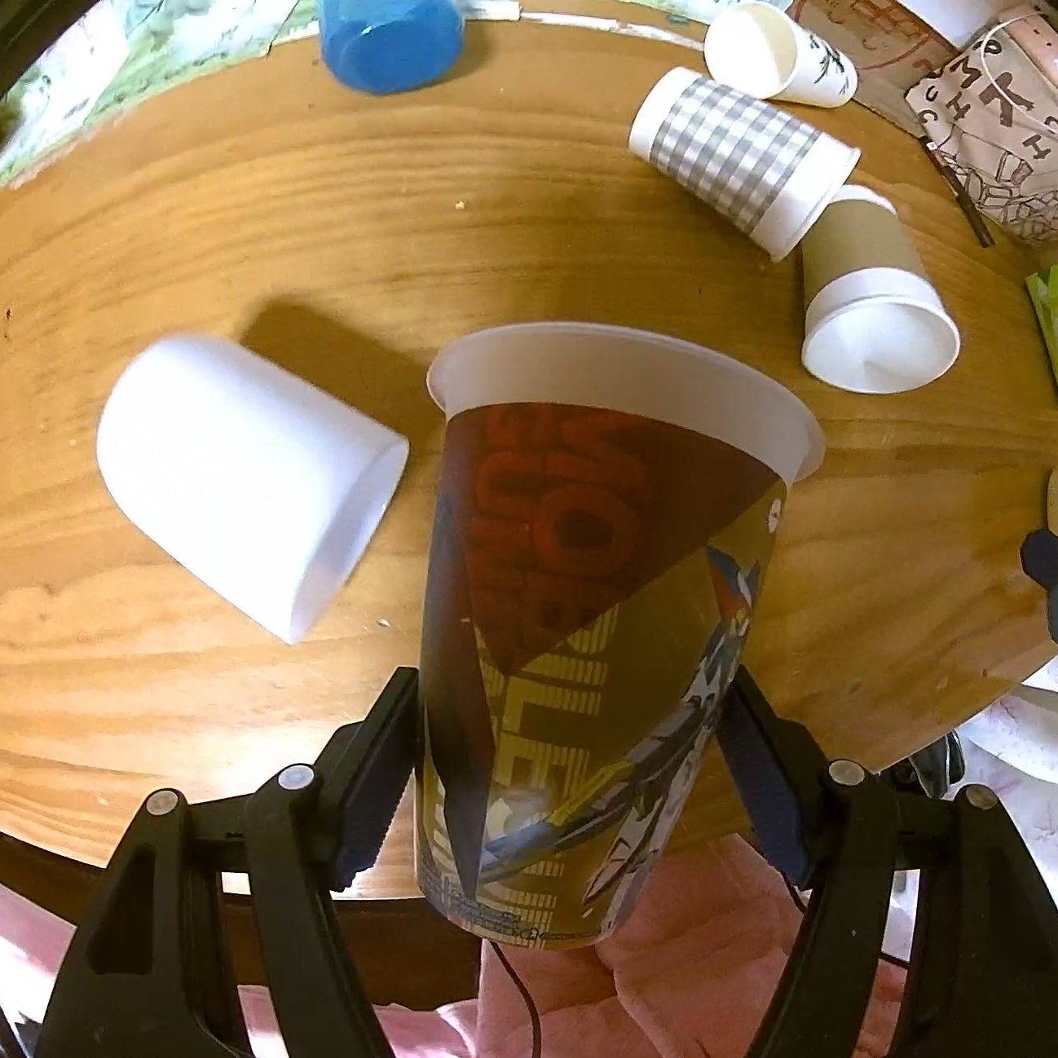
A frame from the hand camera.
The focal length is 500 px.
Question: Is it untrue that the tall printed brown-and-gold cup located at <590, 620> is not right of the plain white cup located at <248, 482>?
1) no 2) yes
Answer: 2

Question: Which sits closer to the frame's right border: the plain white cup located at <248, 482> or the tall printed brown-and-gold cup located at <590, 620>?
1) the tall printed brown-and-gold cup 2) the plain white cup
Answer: 1

